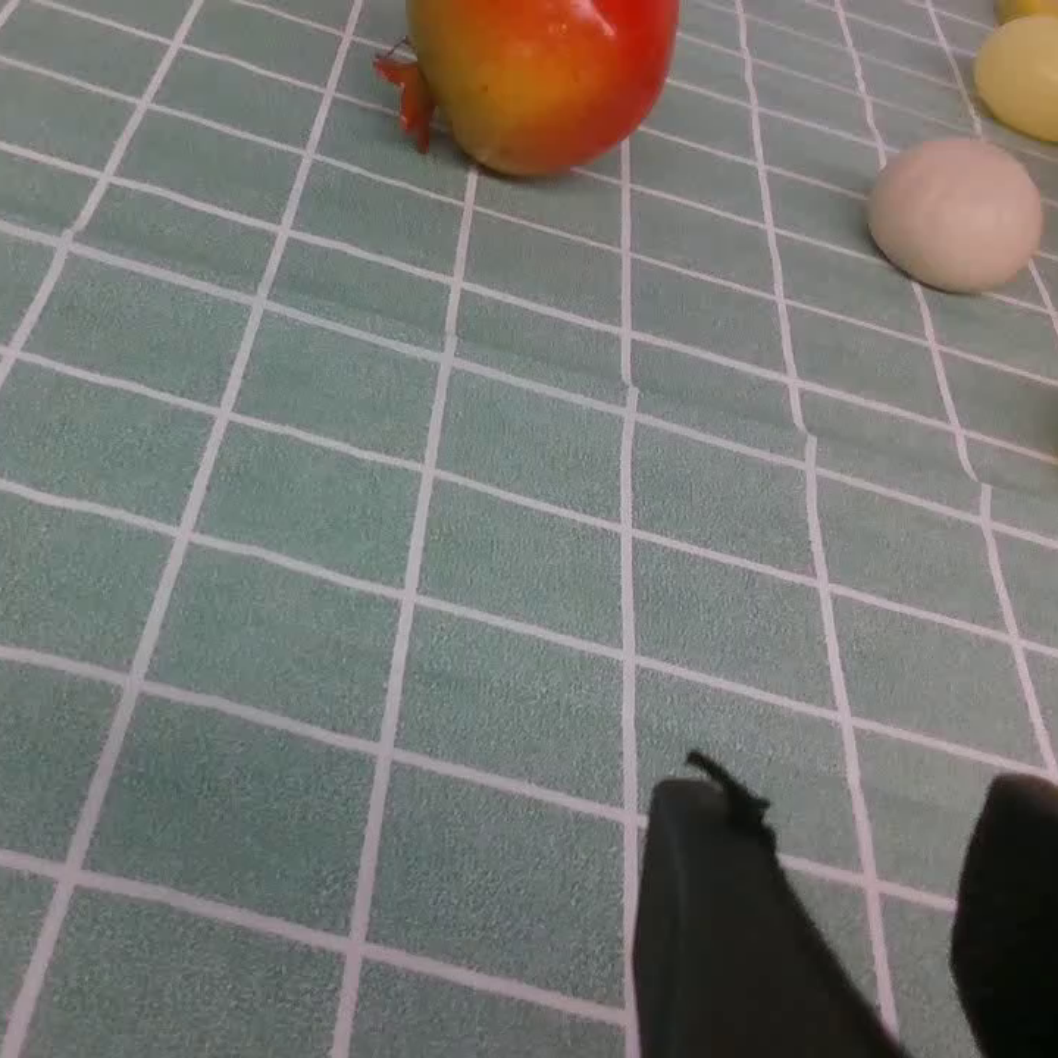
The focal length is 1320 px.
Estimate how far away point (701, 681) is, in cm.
27.9
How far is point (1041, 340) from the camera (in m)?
0.416
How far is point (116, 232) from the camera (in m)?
0.333
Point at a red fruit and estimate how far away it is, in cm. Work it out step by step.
Position in the image: (541, 71)
Edge pixels: (401, 88), (660, 88)
Span in the image = 660 - 401 = 259 px
True span ~ 7.4 cm
Distance = focal length * true span / span in the image = 1320 * 7.4 / 259 = 37.7 cm
